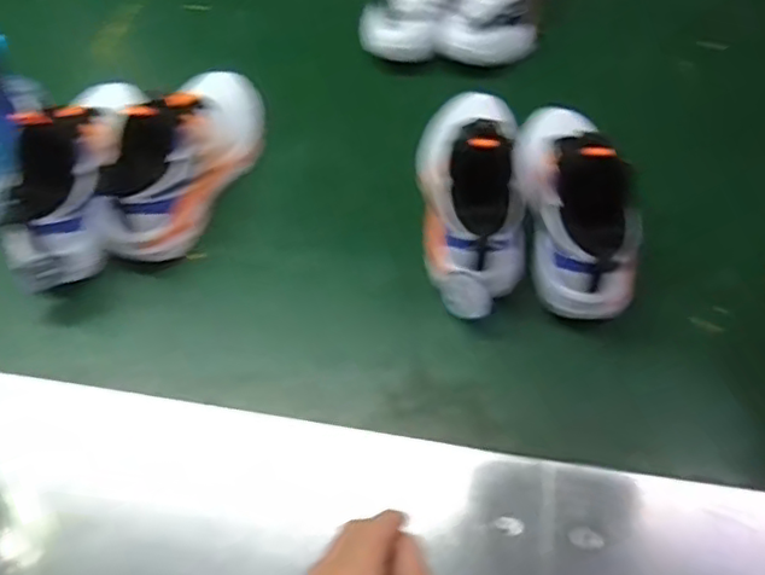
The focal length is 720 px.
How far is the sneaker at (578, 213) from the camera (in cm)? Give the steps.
Edges: (564, 107), (598, 319)
True size across the view ~ 20.3 cm
Size in the image = sqrt((598 - 564)**2 + (319 - 107)**2) = 215 px
Distance = focal length * true size / size in the image = 720 * 20.3 / 215 = 68.0 cm
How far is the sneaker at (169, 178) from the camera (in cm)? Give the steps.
Edges: (239, 73), (107, 252)
True size across the view ~ 22.9 cm
Size in the image = sqrt((239 - 107)**2 + (252 - 73)**2) = 222 px
Distance = focal length * true size / size in the image = 720 * 22.9 / 222 = 74.3 cm
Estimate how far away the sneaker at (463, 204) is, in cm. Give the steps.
Edges: (461, 93), (481, 318)
True size across the view ~ 22.0 cm
Size in the image = sqrt((481 - 461)**2 + (318 - 93)**2) = 226 px
Distance = focal length * true size / size in the image = 720 * 22.0 / 226 = 70.1 cm
